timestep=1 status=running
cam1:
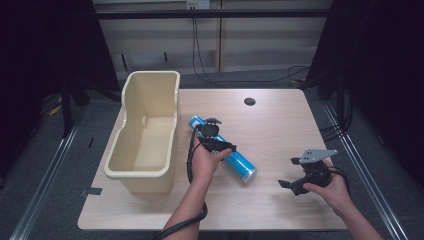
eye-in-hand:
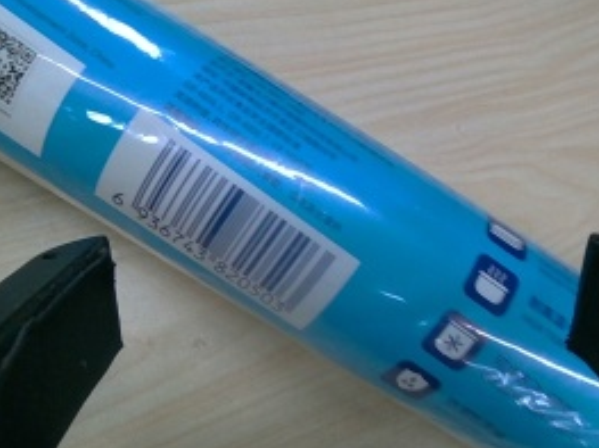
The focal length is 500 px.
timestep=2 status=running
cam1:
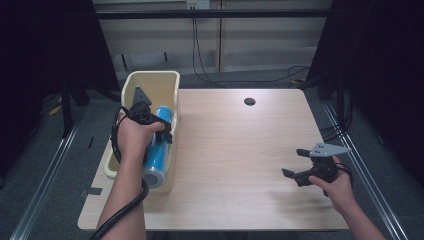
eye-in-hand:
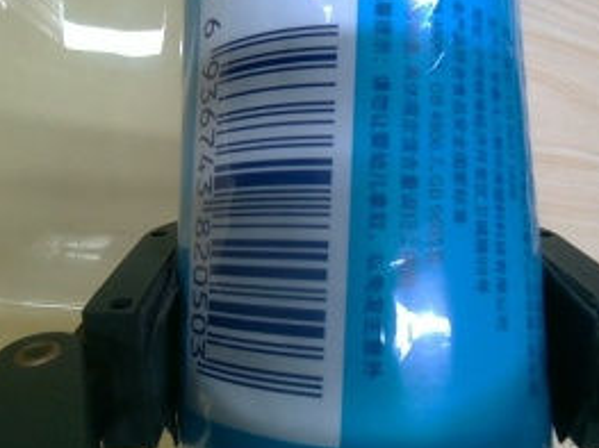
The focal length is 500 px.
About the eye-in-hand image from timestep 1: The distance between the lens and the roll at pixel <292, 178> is 11.8 centimetres.
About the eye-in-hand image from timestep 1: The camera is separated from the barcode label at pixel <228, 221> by 11.9 centimetres.
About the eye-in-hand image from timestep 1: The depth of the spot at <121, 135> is 11.7 centimetres.
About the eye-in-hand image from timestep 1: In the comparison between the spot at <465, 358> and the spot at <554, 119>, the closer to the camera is the spot at <465, 358>.
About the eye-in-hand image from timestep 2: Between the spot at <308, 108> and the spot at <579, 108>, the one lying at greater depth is the spot at <579, 108>.
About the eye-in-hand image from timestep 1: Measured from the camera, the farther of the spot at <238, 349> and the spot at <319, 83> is the spot at <319, 83>.
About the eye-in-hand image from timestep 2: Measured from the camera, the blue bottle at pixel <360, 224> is 6.3 centimetres away.
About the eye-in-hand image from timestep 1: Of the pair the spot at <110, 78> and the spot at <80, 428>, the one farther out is the spot at <80, 428>.
